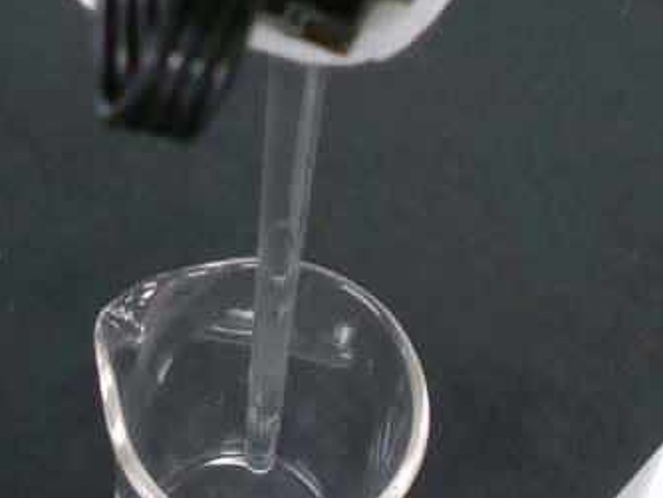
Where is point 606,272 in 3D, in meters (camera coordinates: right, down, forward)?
(0.088, 0.007, 0.400)

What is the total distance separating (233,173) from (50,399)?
10.0 centimetres

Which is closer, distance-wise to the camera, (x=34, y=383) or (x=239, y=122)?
(x=34, y=383)

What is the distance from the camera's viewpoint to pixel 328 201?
0.402m

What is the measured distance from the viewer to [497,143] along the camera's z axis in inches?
16.67

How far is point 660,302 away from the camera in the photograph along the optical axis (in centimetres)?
39.7

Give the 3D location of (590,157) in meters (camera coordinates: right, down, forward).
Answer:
(0.088, -0.031, 0.425)

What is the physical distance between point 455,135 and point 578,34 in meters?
0.071

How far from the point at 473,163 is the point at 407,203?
3.0cm

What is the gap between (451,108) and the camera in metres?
0.430

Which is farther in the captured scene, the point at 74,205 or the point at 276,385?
the point at 74,205

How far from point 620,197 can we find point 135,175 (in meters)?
0.162

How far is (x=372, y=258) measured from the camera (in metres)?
0.391

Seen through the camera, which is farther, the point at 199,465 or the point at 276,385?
the point at 199,465

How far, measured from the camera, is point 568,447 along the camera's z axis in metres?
0.364

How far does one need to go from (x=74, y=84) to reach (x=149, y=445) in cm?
15.8

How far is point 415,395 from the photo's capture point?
25.3 centimetres

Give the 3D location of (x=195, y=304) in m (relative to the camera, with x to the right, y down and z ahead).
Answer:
(-0.031, 0.013, 0.276)

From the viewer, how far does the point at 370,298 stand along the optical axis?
0.860 feet

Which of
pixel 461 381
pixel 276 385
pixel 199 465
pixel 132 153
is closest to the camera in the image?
pixel 276 385

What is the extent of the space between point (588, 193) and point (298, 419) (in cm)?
15.3

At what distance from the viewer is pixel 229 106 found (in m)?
0.418

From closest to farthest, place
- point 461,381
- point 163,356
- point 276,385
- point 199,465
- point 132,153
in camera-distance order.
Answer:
1. point 163,356
2. point 276,385
3. point 199,465
4. point 461,381
5. point 132,153
